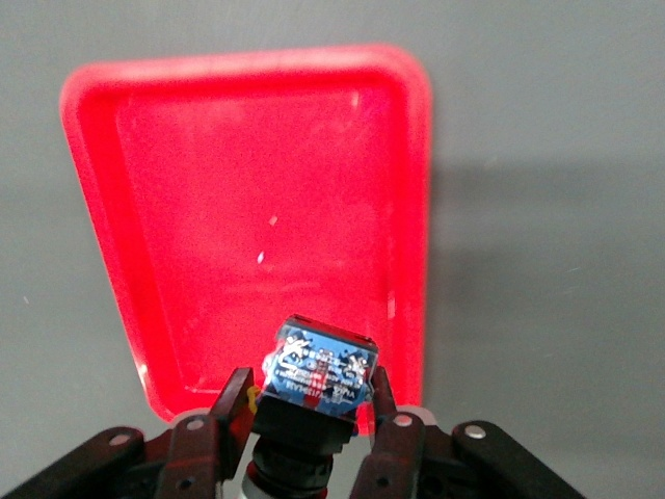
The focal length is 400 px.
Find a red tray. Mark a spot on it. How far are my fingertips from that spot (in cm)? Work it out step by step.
Where the fingertips would meet: at (310, 406), depth ~ 16.4 cm
Red tray: at (255, 182), depth ~ 33.0 cm
Forward = object depth - fingertip depth = 33.0 - 16.4 = 16.6 cm
Right of the fingertips ~ -5.6 cm
Down from the fingertips ~ -12.1 cm
Distance = sqrt(forward**2 + right**2 + down**2) = sqrt(16.6**2 + (-5.6)**2 + (-12.1)**2) = 21.3 cm
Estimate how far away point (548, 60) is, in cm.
27.8
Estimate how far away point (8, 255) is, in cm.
38.5
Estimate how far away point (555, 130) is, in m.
0.295
